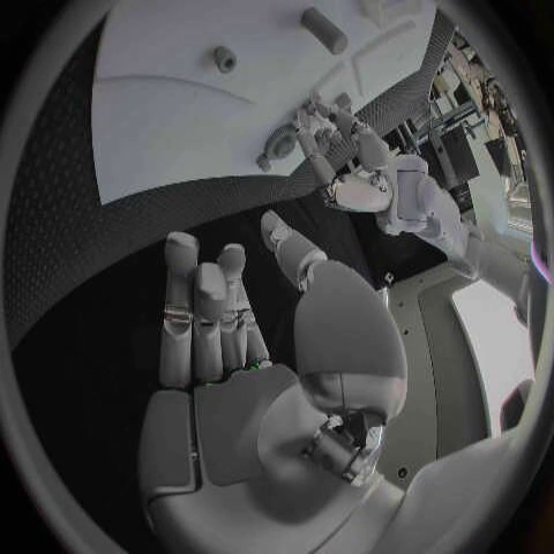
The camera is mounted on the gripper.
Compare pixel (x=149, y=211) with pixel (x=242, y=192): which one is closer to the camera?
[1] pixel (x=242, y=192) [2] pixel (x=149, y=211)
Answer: 2
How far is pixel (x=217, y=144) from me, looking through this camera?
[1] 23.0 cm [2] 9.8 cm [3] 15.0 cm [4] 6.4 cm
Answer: 3
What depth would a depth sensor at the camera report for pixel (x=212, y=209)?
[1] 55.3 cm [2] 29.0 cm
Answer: 2
